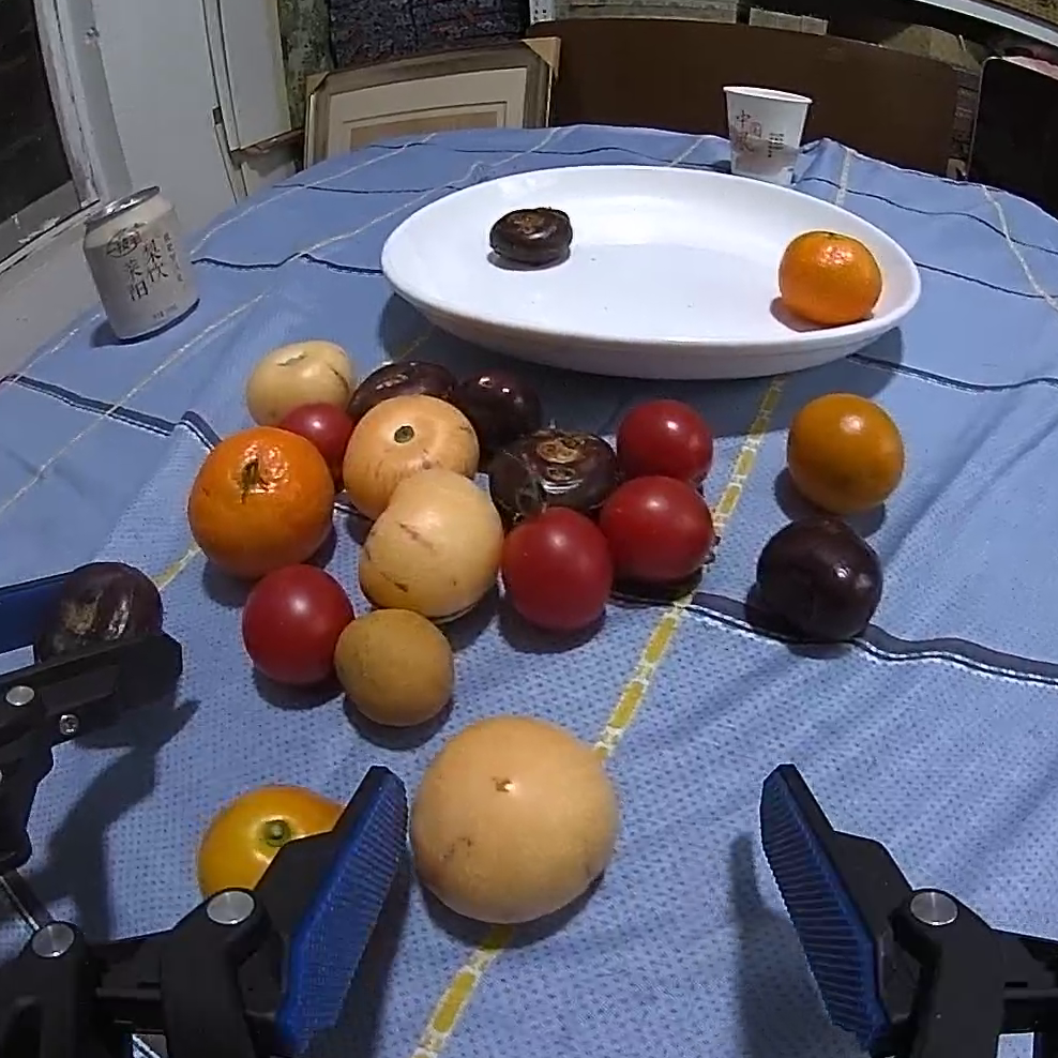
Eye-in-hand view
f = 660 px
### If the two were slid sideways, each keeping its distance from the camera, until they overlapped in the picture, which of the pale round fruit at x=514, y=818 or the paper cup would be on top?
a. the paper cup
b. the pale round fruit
b

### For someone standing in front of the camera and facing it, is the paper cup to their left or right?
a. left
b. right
a

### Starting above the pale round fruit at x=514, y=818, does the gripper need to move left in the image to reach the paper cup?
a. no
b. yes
a

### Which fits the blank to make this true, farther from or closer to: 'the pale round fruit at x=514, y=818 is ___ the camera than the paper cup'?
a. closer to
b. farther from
a

